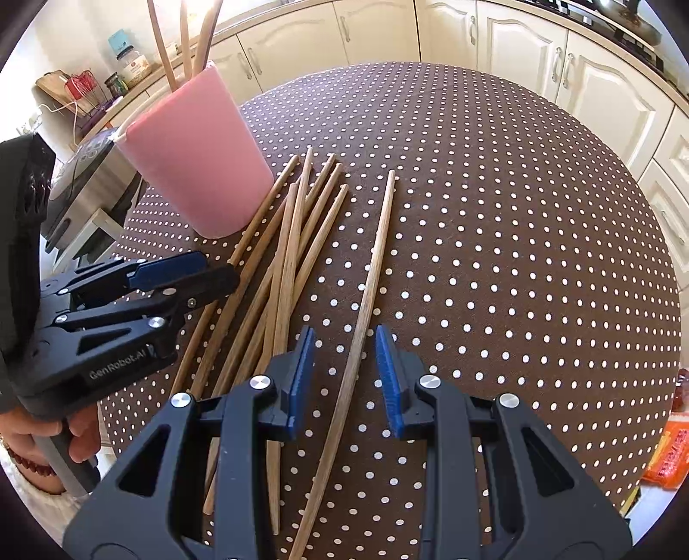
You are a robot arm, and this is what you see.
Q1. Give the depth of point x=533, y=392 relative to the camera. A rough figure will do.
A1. The camera sees point x=533, y=392 at a depth of 10 cm.

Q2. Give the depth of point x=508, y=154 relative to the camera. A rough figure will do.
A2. The camera sees point x=508, y=154 at a depth of 18 cm.

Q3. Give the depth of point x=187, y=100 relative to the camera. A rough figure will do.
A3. The camera sees point x=187, y=100 at a depth of 11 cm.

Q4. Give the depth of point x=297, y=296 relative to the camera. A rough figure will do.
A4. The camera sees point x=297, y=296 at a depth of 15 cm.

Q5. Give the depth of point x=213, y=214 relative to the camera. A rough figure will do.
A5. The camera sees point x=213, y=214 at a depth of 17 cm.

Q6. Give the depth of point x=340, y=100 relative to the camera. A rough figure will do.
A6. The camera sees point x=340, y=100 at a depth of 26 cm.

